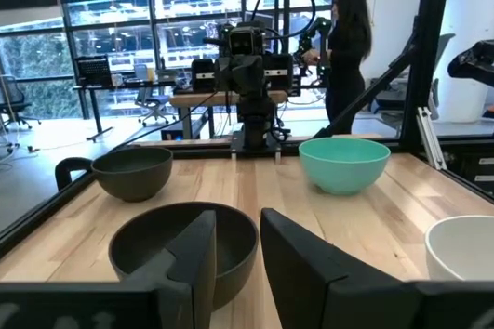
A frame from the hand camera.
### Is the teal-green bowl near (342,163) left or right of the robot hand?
right

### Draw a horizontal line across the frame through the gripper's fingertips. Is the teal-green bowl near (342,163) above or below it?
above

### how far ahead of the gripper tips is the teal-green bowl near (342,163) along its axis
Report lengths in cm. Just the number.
35.9

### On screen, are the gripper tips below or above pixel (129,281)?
above

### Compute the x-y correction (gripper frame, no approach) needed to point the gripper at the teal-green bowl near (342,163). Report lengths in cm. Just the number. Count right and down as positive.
[20.3, 9.7]

